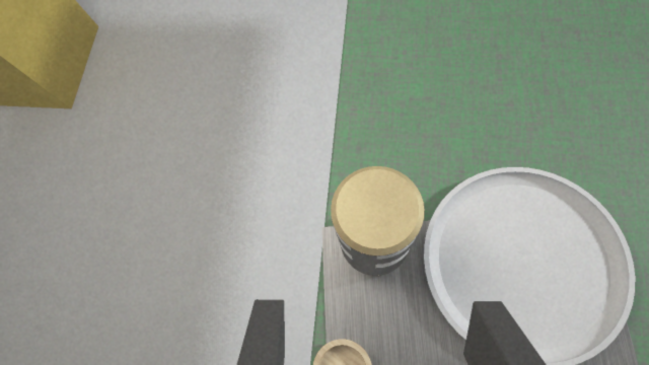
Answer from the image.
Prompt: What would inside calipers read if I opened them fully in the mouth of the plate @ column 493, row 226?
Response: 17.1 cm.

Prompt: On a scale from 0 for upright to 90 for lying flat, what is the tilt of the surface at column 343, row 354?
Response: 90°.

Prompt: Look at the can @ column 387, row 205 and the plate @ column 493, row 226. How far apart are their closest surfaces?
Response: 1.3 cm.

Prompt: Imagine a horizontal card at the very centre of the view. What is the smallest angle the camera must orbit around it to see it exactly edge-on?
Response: 70°.

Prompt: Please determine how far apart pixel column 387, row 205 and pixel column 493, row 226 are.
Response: 15.9 cm.

